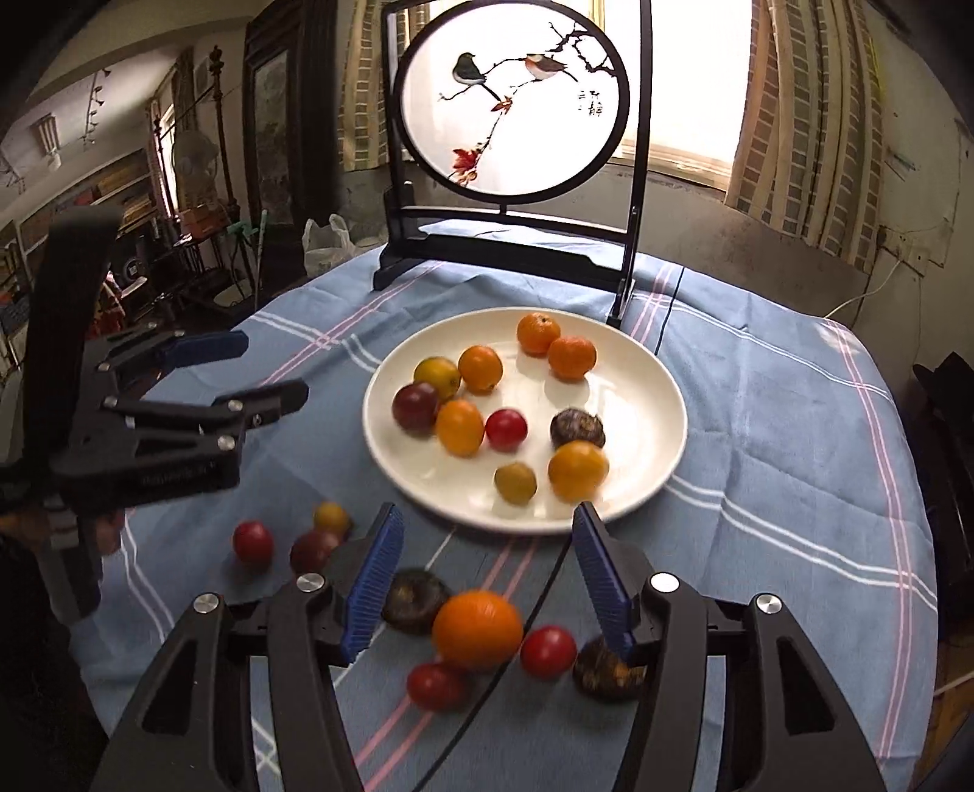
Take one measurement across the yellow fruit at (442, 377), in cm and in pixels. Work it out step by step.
True size ≈ 3.9 cm
Edge pixels: (420, 362), (458, 389)
Size in the image = √((458 - 420)² + (389 - 362)²) = 47 px
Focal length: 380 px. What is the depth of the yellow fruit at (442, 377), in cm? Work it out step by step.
Depth = focal length · true size / size in the image = 380 · 3.9 / 47 = 31.5 cm
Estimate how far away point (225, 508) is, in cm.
23.8
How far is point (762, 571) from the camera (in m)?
0.196
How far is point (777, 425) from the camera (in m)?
0.297
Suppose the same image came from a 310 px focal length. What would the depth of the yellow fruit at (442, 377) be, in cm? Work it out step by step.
Depth = focal length · true size / size in the image = 310 · 3.9 / 47 = 25.7 cm
